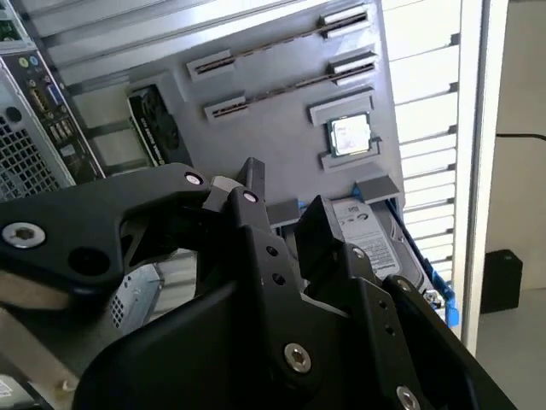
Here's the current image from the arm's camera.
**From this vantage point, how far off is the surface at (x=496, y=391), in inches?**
3.3 in

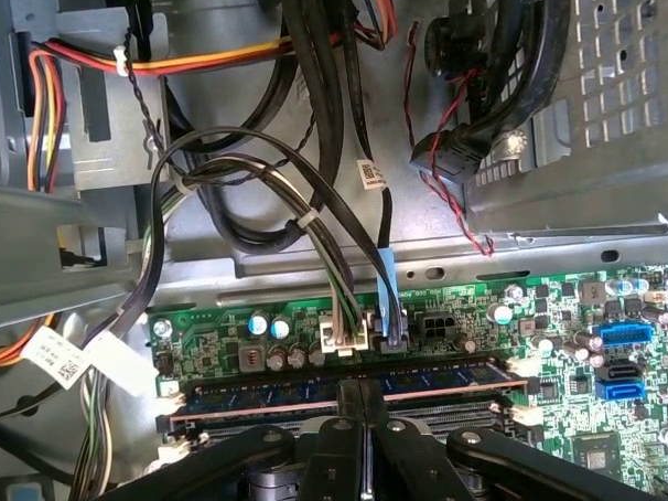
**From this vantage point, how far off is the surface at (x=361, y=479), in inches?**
3.3 in

